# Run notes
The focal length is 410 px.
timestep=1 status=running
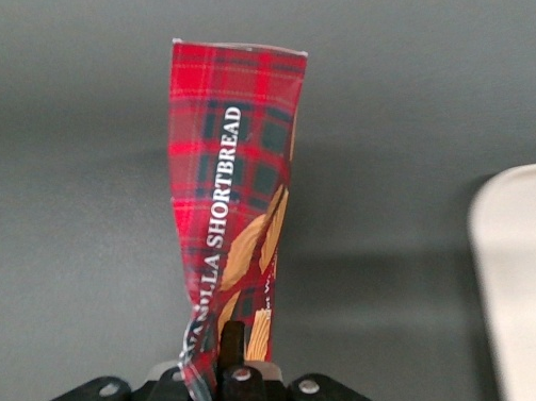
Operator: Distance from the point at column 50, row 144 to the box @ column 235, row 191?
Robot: 181 mm
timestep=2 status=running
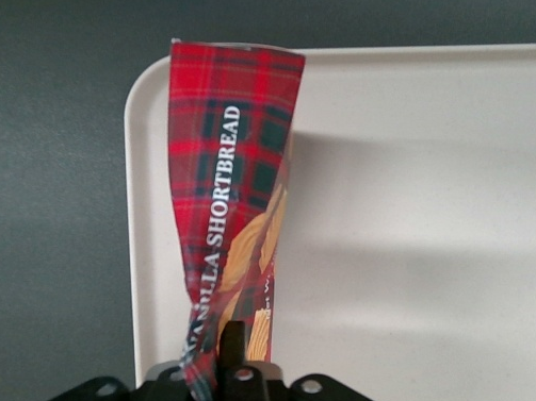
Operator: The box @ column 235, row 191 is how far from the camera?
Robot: 116 mm
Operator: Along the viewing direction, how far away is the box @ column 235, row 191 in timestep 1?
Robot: 119 mm
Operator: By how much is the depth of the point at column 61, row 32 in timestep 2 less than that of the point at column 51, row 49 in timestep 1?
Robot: 38 mm
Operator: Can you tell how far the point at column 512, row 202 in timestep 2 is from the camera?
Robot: 221 mm
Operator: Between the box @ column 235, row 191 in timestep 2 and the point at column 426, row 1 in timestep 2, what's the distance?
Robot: 177 mm
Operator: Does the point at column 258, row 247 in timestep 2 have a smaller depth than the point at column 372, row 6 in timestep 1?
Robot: yep
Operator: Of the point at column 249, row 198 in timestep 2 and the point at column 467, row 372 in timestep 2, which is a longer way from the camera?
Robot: the point at column 467, row 372 in timestep 2
